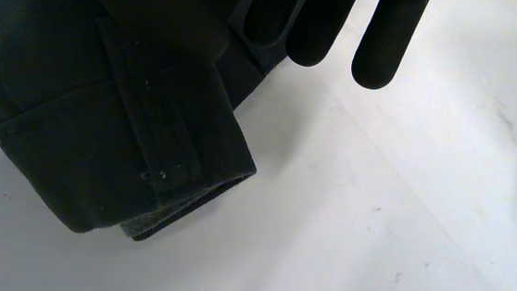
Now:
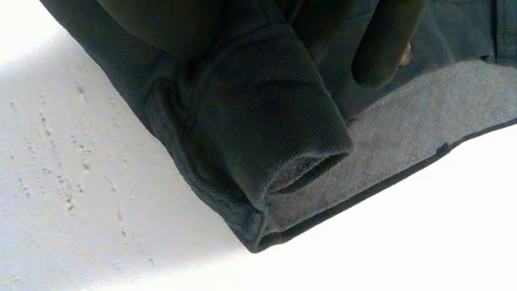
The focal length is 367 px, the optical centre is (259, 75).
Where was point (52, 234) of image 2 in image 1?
out of view
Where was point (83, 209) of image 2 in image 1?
out of view
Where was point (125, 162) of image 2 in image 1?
out of view
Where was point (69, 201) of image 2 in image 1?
out of view
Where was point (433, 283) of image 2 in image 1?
out of view
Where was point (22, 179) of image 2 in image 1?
out of view
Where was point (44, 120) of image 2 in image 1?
out of view
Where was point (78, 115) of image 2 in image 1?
out of view
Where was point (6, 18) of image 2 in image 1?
out of view
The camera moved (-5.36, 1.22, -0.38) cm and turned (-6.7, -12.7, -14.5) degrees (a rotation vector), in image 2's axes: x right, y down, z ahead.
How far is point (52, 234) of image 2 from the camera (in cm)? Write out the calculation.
In image 1: out of view, so can't triangulate
Estimated depth ≈ 15.3 cm
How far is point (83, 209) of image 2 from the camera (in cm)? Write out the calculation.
In image 1: out of view, so can't triangulate
Estimated depth ≈ 15.7 cm
